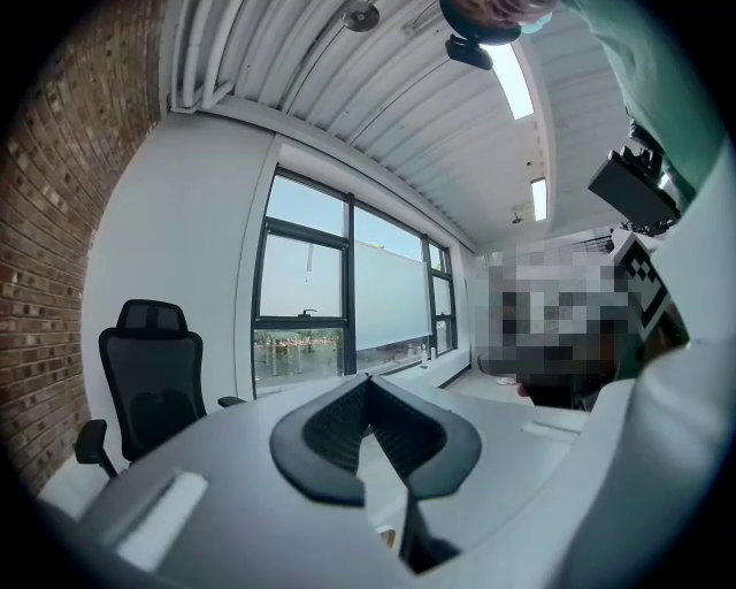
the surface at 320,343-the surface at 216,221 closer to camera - The surface at 216,221.
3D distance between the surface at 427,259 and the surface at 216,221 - 2.96 meters.
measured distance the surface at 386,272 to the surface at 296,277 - 1.22 meters.
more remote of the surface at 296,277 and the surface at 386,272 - The surface at 386,272.
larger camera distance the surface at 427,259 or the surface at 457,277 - The surface at 457,277.
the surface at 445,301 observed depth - 3.33 meters.
